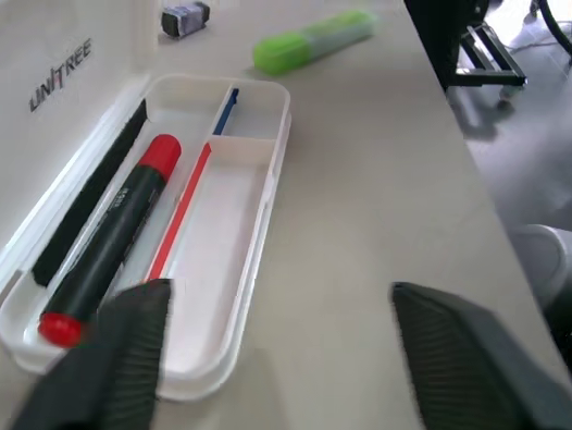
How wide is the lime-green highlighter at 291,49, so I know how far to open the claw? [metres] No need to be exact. 0.02 metres, roughly.
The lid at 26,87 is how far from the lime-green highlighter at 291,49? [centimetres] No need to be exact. Best guess: 18 centimetres.
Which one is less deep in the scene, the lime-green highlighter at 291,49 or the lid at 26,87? The lid is the nearer one.
